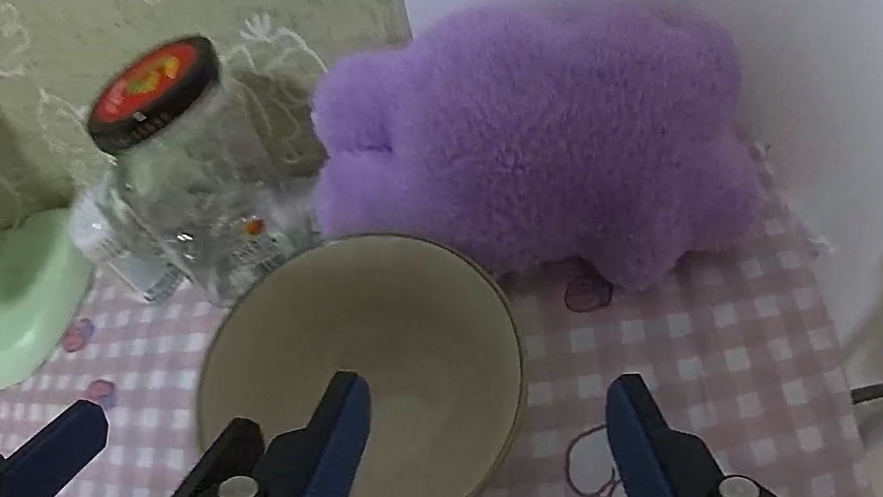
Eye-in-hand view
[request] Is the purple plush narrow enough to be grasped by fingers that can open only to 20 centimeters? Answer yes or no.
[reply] Yes.
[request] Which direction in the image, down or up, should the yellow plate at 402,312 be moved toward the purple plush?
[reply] Up.
